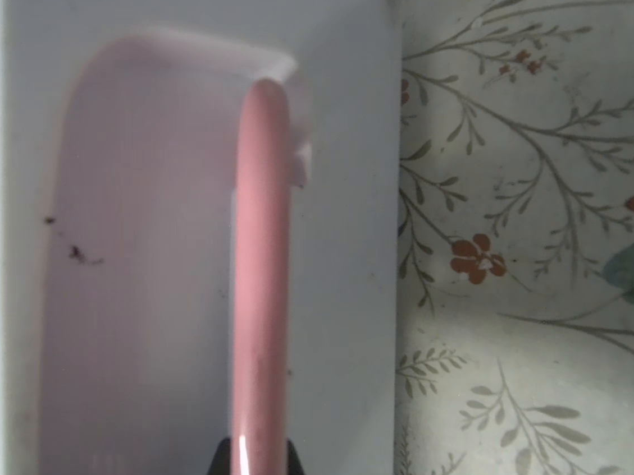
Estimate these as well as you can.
In this image, the depth of the point at 592,308 is roughly 14cm.
Taking depth into account, the point at 420,266 and the point at 96,186 are 14cm apart.
In this photo, of the point at 420,266 and the point at 96,186, the one closer to the camera is the point at 96,186.
Along the viewing axis, the point at 464,73 lies beyond the point at 103,15 by 10cm.
From the point at 464,73 to the point at 30,9 it is 15cm.
The Euclidean distance from the point at 103,15 to the point at 592,308 measures 16cm.
The distance between the lens and the point at 30,9 is 6cm.
Looking through the camera, the point at 283,38 is about 9cm away.
